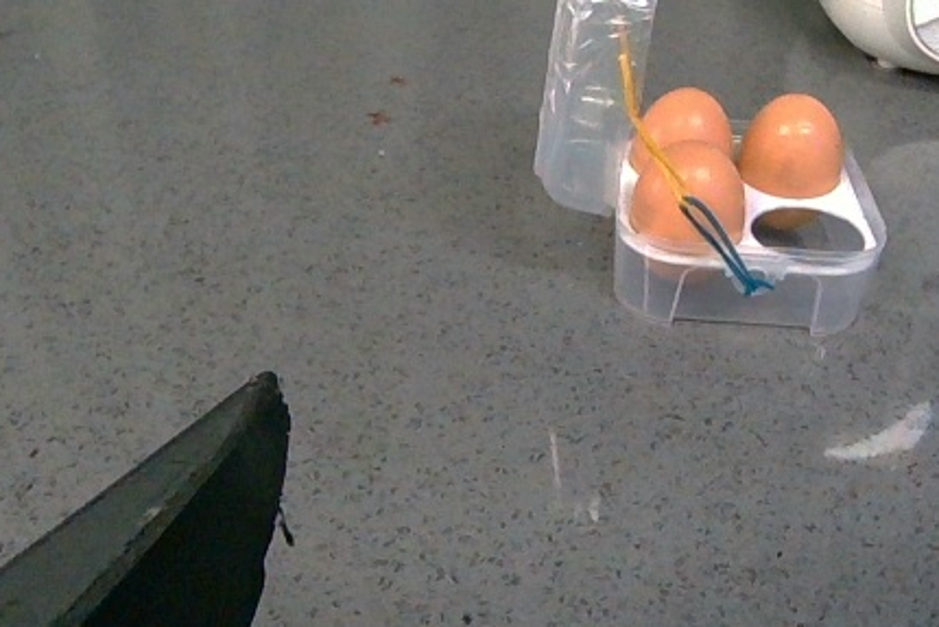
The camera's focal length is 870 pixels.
**distance left right from fingers to the egg @ x=684, y=112?**
1.6 inches right

**From the fingertips, how far forward (along the gripper axis) is the egg @ x=684, y=112?**
9.7 inches

